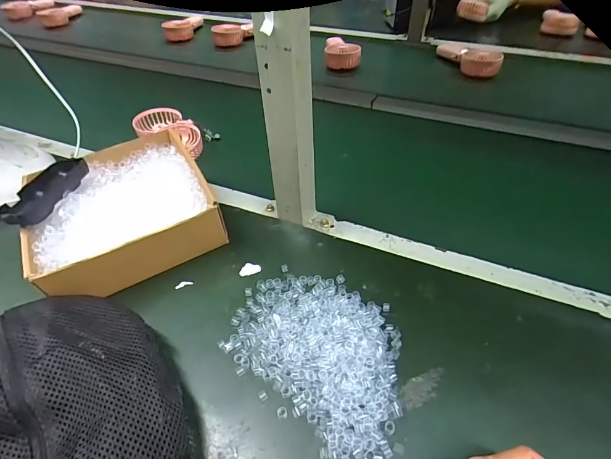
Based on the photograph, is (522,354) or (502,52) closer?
(522,354)

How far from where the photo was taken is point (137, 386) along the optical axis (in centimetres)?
30.1

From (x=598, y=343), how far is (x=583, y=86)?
1.623 feet

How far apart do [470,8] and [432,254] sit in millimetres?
917

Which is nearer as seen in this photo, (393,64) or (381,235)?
(381,235)

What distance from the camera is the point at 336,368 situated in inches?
13.23

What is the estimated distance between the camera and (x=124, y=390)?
298 millimetres

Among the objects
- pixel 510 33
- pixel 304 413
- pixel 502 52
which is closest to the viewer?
pixel 304 413

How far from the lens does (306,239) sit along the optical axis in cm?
46.8

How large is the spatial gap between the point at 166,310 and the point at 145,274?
5.1 centimetres

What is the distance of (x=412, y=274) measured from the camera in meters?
0.422

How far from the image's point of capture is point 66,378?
0.298 meters

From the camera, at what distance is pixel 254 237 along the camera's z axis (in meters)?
0.479

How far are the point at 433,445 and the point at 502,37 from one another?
46.49 inches

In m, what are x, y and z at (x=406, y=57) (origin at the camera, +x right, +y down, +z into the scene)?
(0.293, -0.499, 1.047)

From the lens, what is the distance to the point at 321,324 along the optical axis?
369 mm

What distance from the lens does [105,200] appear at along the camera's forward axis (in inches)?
16.81

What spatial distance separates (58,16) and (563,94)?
1523 millimetres

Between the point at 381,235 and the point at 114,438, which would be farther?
the point at 381,235

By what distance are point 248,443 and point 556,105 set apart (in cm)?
76.5

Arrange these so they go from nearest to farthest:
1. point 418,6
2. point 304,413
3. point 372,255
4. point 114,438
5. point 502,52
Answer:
point 114,438 < point 304,413 < point 372,255 < point 502,52 < point 418,6

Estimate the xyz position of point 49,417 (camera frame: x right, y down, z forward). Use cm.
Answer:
(-19.8, 14.5, 28.0)

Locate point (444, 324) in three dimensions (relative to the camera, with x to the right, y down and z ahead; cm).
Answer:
(14.6, 9.9, 37.8)
